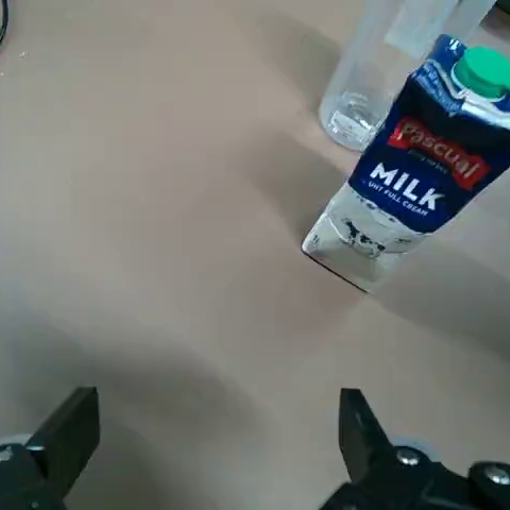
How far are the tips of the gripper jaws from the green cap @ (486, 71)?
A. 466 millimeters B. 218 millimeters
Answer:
B. 218 millimeters
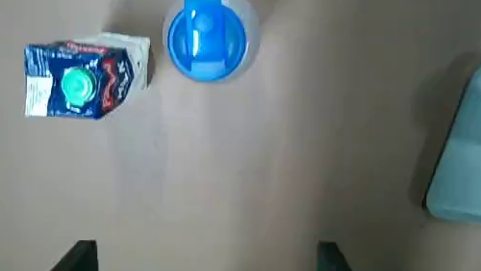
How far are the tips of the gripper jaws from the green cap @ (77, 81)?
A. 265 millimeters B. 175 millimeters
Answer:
A. 265 millimeters
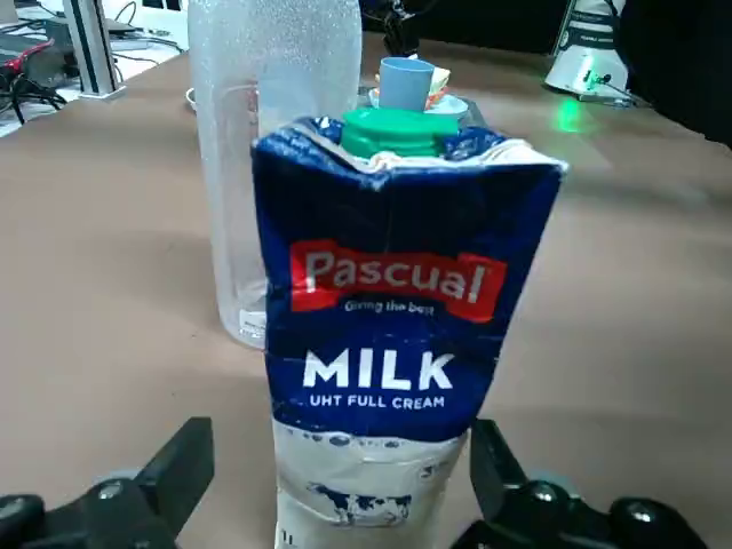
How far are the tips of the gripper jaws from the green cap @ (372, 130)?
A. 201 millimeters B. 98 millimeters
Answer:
B. 98 millimeters
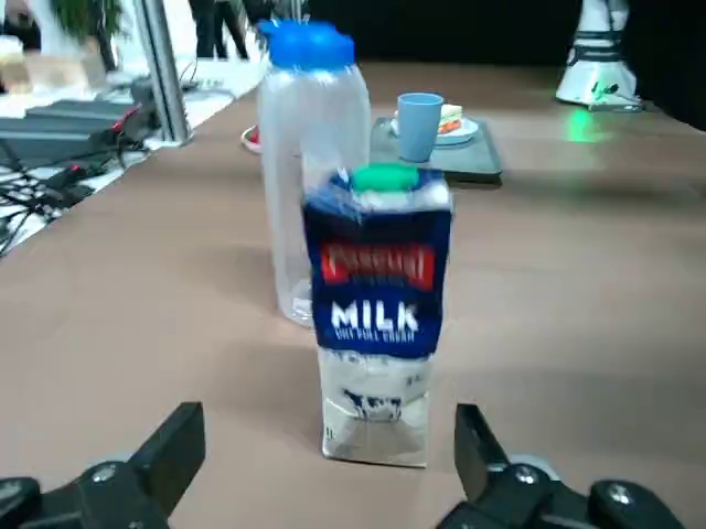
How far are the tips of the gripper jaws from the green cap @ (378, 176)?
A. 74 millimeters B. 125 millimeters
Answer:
B. 125 millimeters
